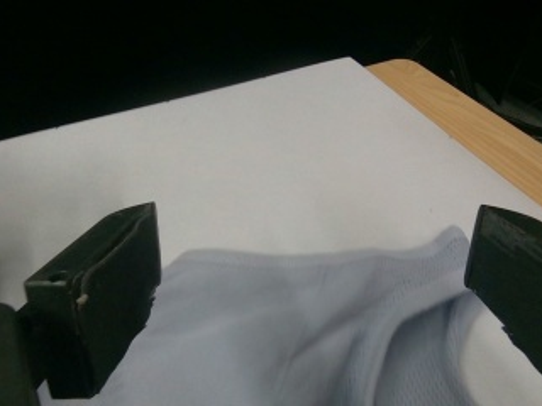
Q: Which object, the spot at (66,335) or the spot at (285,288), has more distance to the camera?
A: spot at (285,288)
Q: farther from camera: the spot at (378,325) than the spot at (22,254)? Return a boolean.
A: false
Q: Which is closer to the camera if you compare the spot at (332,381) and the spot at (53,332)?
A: spot at (53,332)
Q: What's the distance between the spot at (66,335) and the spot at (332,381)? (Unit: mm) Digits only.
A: 155
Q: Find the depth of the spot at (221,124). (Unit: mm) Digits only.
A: 410
